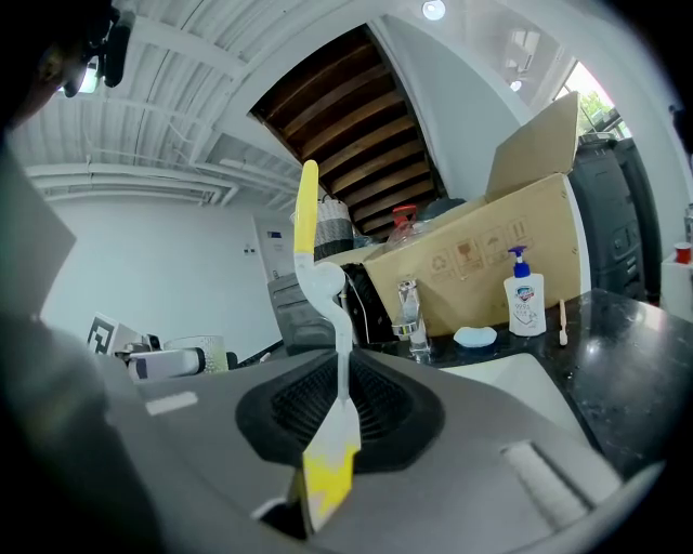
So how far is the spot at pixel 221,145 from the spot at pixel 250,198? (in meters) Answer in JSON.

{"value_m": 1.15}

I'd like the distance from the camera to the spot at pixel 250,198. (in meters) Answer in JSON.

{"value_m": 2.34}

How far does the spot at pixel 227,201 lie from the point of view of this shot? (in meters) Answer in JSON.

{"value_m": 1.94}

